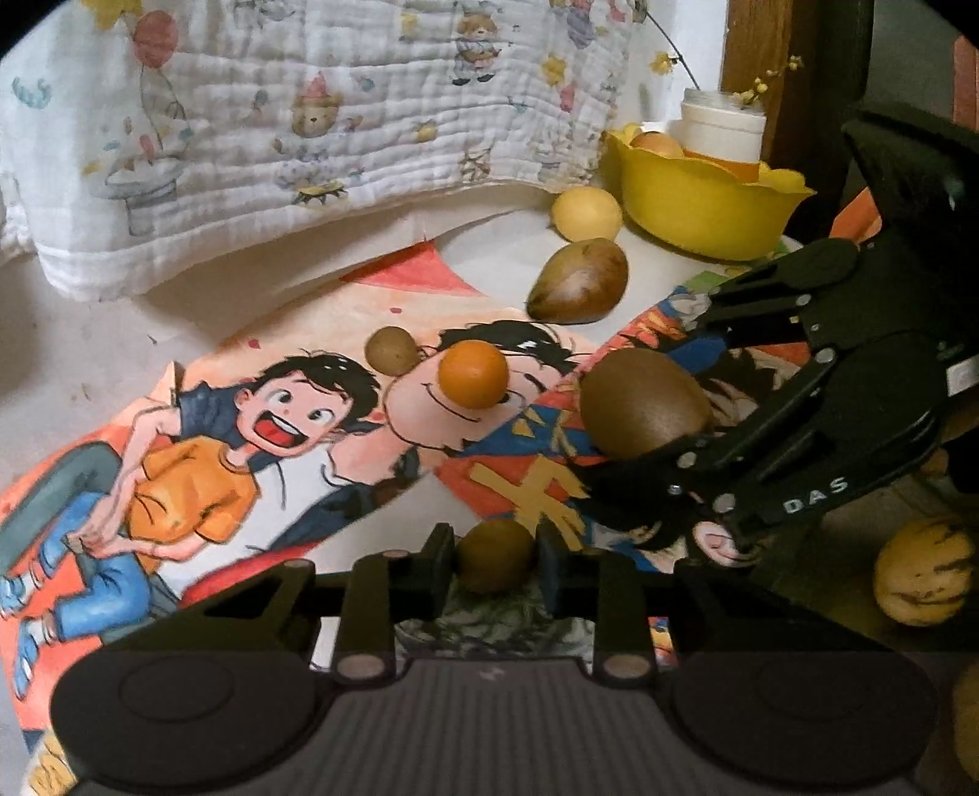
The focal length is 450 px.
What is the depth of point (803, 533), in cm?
16.9
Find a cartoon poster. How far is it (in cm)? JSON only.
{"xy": [202, 490], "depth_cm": 17.9}
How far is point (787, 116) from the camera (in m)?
0.37
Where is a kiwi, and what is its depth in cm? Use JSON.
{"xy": [642, 405], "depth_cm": 17.3}
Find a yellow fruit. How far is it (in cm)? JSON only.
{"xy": [587, 213], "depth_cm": 35.5}
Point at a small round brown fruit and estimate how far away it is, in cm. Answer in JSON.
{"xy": [495, 555], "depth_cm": 14.5}
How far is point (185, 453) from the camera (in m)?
0.19
